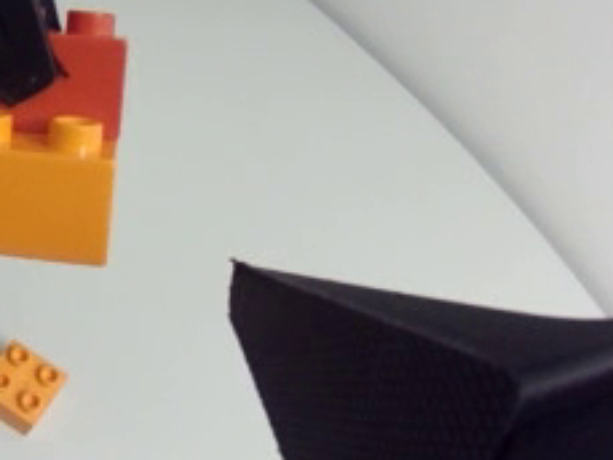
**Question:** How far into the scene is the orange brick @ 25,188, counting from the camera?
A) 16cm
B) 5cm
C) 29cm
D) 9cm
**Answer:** D)

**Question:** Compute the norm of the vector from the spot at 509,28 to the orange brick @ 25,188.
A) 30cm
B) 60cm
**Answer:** B)

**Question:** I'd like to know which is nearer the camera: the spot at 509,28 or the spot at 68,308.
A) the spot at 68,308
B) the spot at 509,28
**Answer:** A)

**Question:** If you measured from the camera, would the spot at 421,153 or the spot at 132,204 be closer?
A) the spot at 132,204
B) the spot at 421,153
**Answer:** A)

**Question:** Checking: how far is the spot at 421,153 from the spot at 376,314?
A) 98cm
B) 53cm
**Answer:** B)

